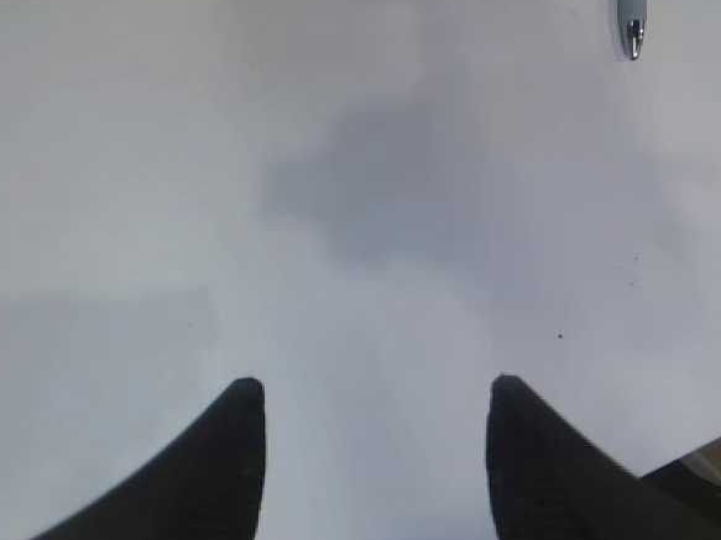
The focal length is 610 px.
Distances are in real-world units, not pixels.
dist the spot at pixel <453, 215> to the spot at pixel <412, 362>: 6.2 cm
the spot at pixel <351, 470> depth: 23.5 cm
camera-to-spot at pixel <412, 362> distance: 24.1 cm
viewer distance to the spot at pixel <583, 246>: 25.3 cm
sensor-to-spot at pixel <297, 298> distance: 23.8 cm
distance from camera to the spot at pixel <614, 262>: 25.4 cm
